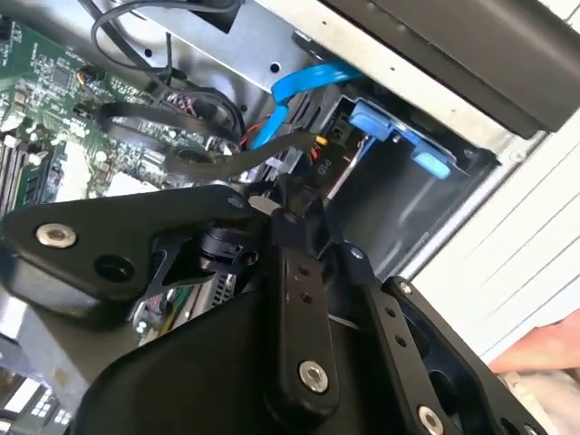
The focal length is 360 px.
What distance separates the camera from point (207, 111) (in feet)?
0.939

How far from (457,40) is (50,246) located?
0.133 metres

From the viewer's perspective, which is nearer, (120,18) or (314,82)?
(314,82)

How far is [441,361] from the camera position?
0.097 metres

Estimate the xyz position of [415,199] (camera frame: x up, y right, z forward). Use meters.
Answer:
(0.009, 0.069, 0.194)

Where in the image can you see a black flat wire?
(220, 169)

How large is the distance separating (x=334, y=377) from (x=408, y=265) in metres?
0.115

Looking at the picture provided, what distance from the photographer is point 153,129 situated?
0.289 m

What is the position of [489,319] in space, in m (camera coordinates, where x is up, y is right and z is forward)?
(-0.117, 0.226, 0.400)

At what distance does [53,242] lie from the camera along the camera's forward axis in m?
0.068

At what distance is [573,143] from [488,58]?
0.249m

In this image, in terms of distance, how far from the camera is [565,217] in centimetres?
33.5

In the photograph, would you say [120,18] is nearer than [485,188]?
No

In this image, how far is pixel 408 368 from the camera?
0.250 ft

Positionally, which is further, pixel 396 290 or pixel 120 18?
pixel 120 18

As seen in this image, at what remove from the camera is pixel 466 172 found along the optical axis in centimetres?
15.7

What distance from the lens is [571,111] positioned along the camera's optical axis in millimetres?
130

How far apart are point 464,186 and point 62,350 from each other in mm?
154
